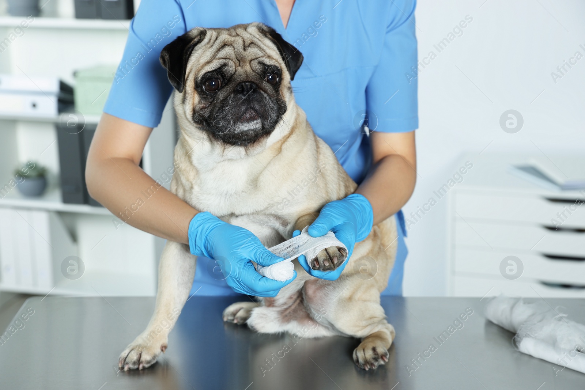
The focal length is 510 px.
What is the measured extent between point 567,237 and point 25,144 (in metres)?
3.76

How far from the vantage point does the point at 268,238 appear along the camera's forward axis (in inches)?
61.1

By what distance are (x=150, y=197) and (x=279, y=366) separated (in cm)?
60

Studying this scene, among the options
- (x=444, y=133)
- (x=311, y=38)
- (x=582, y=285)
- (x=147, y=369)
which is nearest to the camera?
(x=147, y=369)

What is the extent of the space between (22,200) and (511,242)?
10.4 ft

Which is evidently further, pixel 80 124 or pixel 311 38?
pixel 80 124

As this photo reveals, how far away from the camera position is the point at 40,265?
3643 mm

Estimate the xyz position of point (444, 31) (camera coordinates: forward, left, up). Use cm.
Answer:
(330, -98, 105)

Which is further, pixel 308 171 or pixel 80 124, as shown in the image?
pixel 80 124

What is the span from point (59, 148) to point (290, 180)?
7.54 feet

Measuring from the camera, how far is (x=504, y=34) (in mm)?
3256

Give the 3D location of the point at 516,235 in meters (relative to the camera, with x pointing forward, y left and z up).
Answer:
(2.89, -1.26, -0.23)

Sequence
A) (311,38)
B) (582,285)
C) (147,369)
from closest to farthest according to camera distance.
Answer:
(147,369)
(311,38)
(582,285)

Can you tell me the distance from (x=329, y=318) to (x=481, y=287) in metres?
1.85

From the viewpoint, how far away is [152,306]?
1751 millimetres

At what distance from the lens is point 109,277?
3811 millimetres

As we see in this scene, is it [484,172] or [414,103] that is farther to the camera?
[484,172]

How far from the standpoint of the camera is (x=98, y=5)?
3.11m

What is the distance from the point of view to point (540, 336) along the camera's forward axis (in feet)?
4.66

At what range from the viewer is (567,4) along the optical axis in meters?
3.17

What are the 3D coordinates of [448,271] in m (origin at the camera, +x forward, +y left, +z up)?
(3.07, -0.93, -0.46)

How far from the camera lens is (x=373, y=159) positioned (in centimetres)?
181

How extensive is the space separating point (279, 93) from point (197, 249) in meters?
0.51
